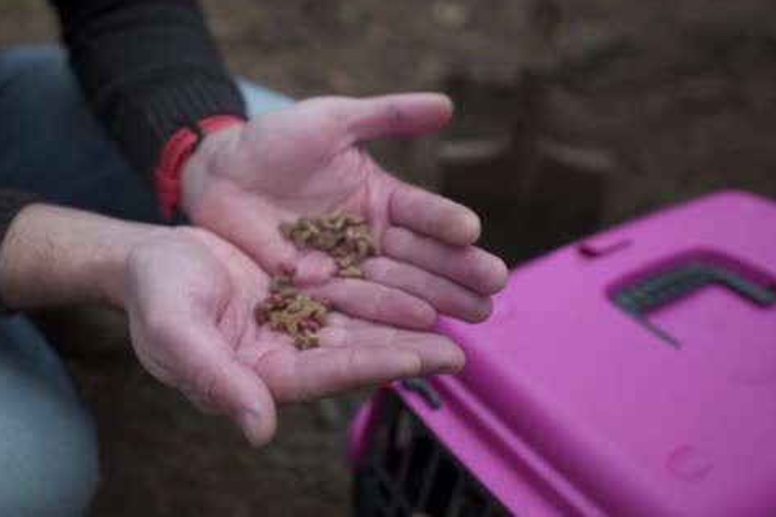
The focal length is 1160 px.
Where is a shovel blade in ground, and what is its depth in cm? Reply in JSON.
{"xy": [526, 193], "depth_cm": 136.4}
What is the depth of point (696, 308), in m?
0.834
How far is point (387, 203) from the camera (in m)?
0.843
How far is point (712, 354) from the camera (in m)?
0.784
